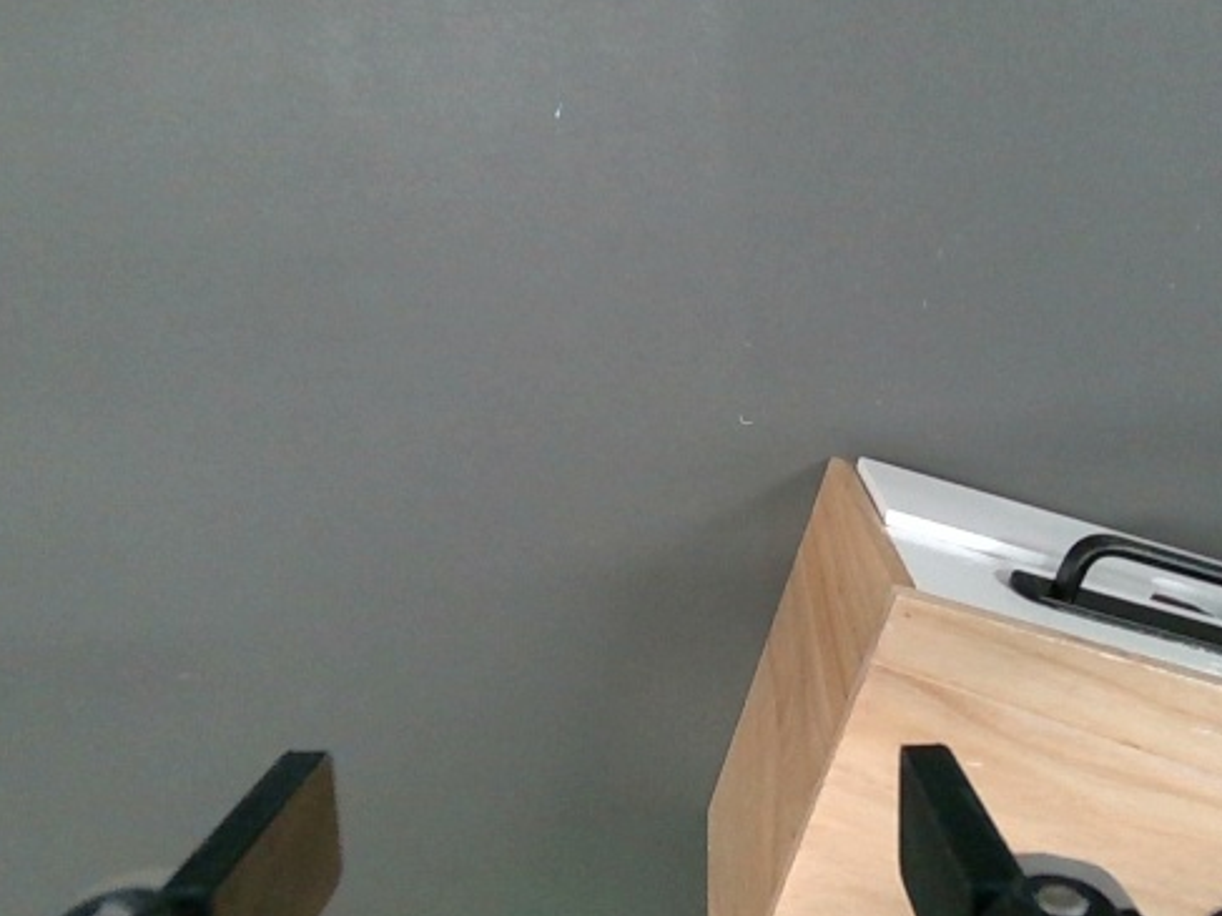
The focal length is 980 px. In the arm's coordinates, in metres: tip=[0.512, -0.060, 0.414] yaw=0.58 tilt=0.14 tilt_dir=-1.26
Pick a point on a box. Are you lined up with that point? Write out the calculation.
Box: at (1075, 811)
Where the gripper would land: (691, 394)
Error right in the picture ~ 0.163 m
Error up in the picture ~ -0.142 m
Picture right, in the arm's axes = (cos(yaw), sin(yaw)) = (cos(0.58), sin(0.58)) = (0.836, 0.548)
Picture up, in the arm's axes = (-sin(yaw), cos(yaw)) = (-0.548, 0.836)
Move = error right * picture right + error up * picture up = 0.163 * (0.836, 0.548) + (-0.142) * (-0.548, 0.836) = (0.214, -0.029) m
Target = tip + move = (0.512, -0.060) + (0.214, -0.029) = (0.726, -0.089) m
Distance to move = sqrt(0.214**2 + (-0.029)**2) = 0.216 m
Lined up (within 0.02 m)? 0.216 >= 0.02, so no
